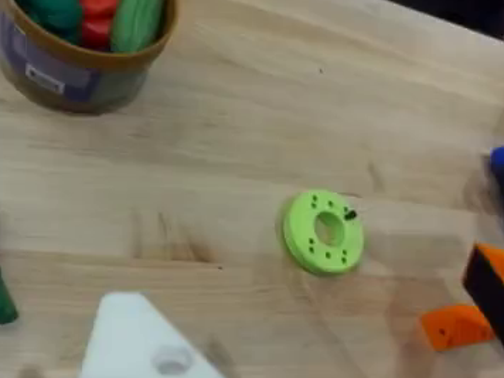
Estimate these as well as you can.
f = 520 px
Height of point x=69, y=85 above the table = 5.1 centimetres
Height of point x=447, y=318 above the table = 3.4 centimetres
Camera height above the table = 41.7 centimetres
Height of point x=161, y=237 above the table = 0.0 centimetres
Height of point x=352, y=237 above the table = 2.2 centimetres
